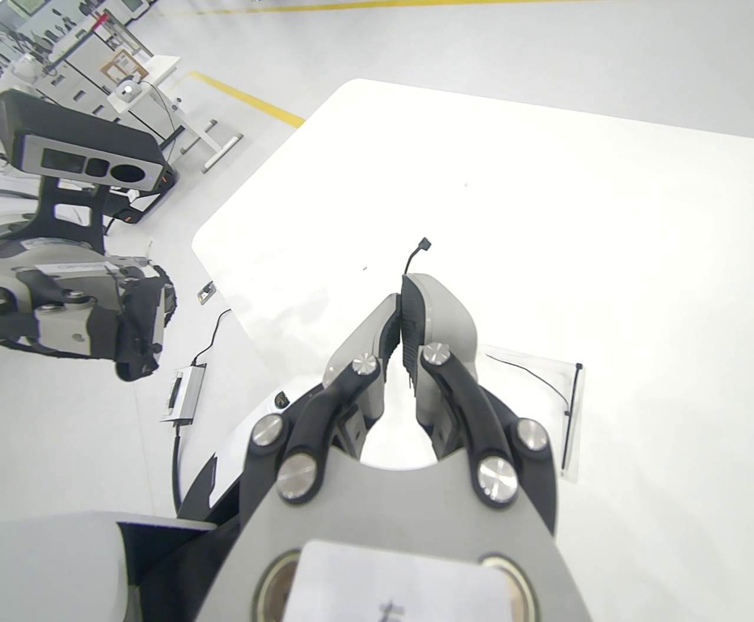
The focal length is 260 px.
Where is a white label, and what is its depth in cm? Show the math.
Position in the image: (341, 582)
Opposite edges: (294, 581), (505, 581)
Span in the image = 505 − 294 = 211 px
Actual span ≈ 3.6 cm
Depth = focal length × actual span ÷ span in the image = 260 × 3.6 ÷ 211 = 4.4 cm
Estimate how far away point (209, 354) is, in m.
1.40
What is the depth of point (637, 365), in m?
0.25
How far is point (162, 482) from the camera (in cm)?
118.0
